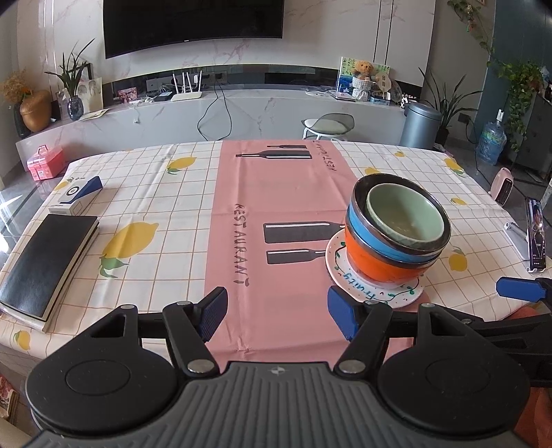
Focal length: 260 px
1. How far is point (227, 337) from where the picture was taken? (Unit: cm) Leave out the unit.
25.8
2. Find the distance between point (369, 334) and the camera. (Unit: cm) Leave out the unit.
7.4
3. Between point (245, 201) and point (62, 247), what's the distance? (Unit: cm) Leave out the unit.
32.9
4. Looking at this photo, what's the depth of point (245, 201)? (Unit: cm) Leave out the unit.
44.6
